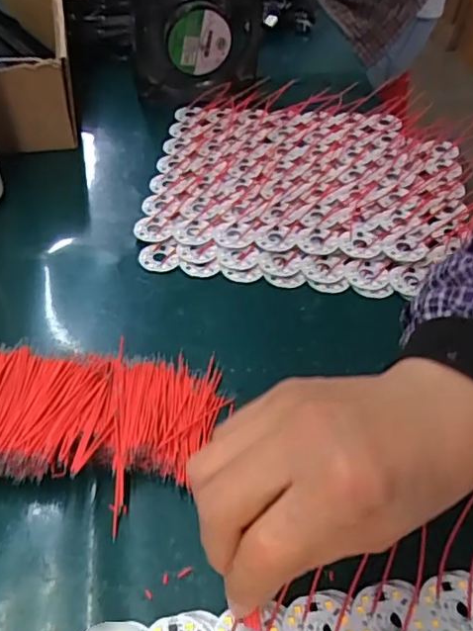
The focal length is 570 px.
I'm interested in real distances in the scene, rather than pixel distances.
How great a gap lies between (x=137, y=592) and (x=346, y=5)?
1.066m

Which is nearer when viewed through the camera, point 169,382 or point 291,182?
point 169,382

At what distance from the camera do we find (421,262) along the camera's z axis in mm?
420

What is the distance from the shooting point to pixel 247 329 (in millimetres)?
378

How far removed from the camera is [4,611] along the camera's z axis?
24.7 cm

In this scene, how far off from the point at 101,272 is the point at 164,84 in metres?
0.257

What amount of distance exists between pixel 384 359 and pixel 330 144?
242 mm

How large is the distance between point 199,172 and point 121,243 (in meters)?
0.103

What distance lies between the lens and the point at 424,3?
1.074 meters

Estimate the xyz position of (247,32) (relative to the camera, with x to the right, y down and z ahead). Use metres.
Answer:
(0.011, -0.326, 0.675)

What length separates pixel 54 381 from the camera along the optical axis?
0.302m

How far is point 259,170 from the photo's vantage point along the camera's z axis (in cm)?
48.8

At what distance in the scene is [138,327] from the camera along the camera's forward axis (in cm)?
37.3

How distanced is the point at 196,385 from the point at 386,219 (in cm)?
20.9

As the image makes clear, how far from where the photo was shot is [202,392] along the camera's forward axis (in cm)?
33.5

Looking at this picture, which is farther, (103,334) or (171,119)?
(171,119)

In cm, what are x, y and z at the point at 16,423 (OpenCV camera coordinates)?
(-11.3, 5.6, 28.3)

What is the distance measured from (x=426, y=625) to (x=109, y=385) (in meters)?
0.191

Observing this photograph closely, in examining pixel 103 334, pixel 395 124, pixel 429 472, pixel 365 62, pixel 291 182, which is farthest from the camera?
pixel 365 62

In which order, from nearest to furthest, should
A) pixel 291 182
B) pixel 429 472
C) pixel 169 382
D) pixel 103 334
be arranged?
pixel 429 472
pixel 169 382
pixel 103 334
pixel 291 182

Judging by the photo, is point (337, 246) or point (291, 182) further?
point (291, 182)

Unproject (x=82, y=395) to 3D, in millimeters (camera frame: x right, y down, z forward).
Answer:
(-83, 43, 302)

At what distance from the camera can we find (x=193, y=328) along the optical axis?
0.376 meters
